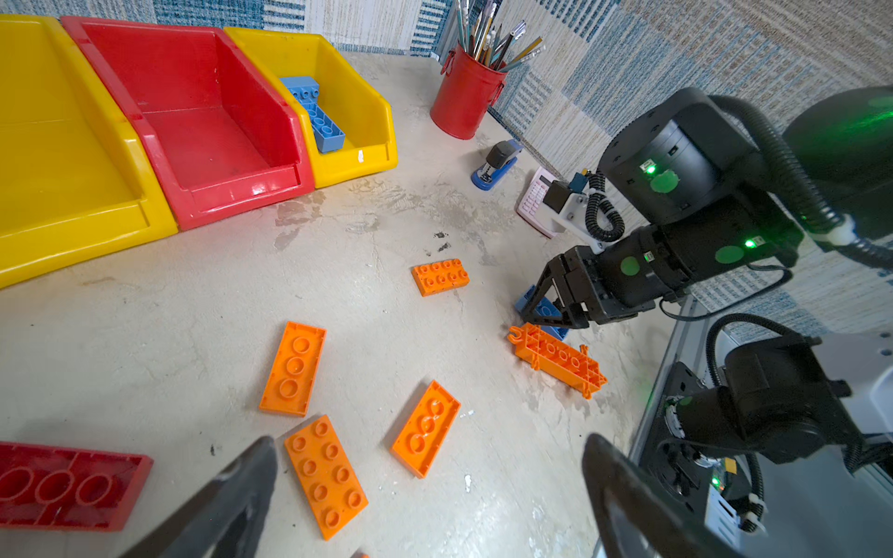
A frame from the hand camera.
For the blue brick at (547, 310), the stationary target, which direction must the orange brick at (293, 375) be moved horizontally in the image? -> Right
Pretend the robot grabs the orange lego at (336, 496) and brings it to the blue brick at (547, 310). Does the gripper carry it left or right in the frame? -> Right
The orange brick at (293, 375) stays where it is. Does the red bin at (472, 84) need to move up or down in the image to get there? -> Down
If the blue brick at (547, 310) were pushed to the orange brick at (293, 375), would it move closer to the viewer or farther from the viewer? -> Closer
left or right: which way does the orange brick at (293, 375) go to reach the red bin at (472, 84)? -> Right
